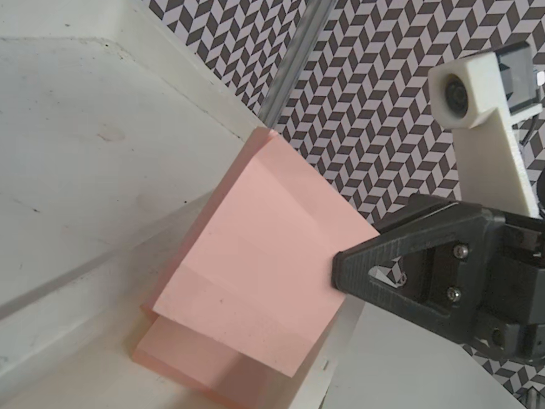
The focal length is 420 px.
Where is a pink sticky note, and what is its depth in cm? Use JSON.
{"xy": [175, 352], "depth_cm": 25.2}
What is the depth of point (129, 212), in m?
0.22
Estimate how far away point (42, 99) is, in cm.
24.8
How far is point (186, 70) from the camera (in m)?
0.34
